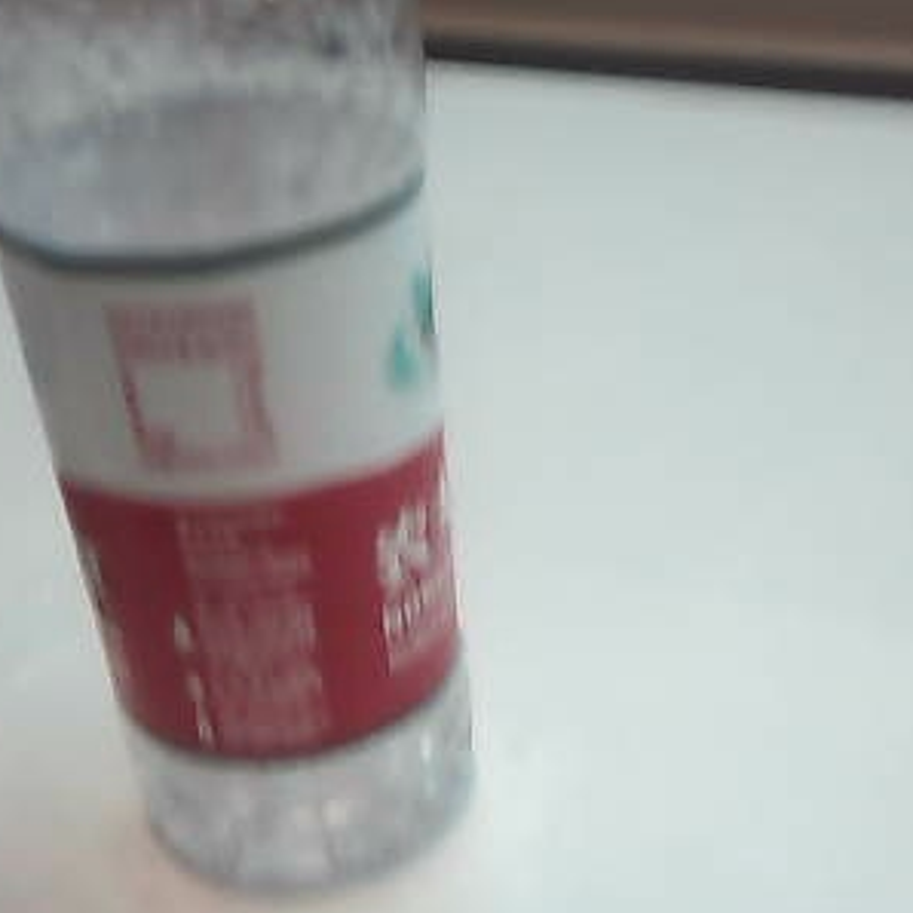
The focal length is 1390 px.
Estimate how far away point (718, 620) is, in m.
0.307
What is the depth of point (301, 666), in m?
0.217
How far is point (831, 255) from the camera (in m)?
0.457
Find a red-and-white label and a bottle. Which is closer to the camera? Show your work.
Red-and-white label: pixel (237, 409), depth ≈ 18.7 cm
Bottle: pixel (176, 26), depth ≈ 15.8 cm
Compare the depths: 15.8 < 18.7
Closer to the camera: bottle
